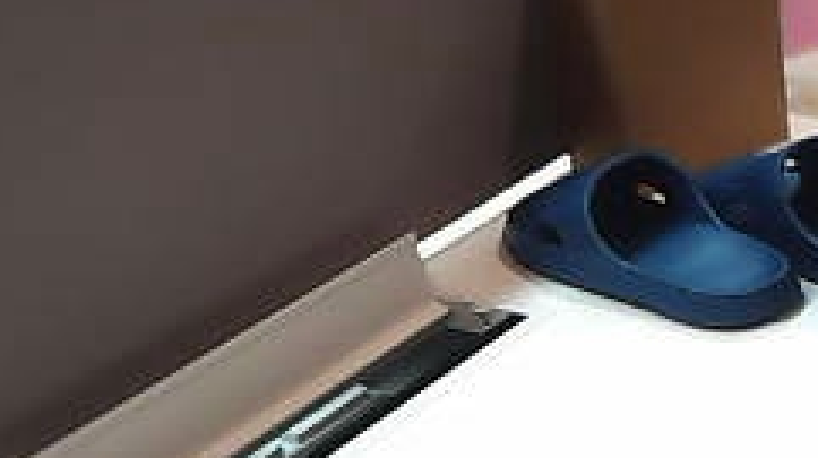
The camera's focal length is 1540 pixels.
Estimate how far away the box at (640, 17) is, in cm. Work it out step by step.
Actual size ~ 18.5 cm
Edges: (557, 23), (774, 8)
Apparent size = sqrt((774 - 557)**2 + (23 - 8)**2) = 218 px
Depth = focal length * actual size / apparent size = 1540 * 18.5 / 218 = 130.7 cm
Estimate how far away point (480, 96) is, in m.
1.19
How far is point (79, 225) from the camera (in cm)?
92.7
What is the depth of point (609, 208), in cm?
115.6
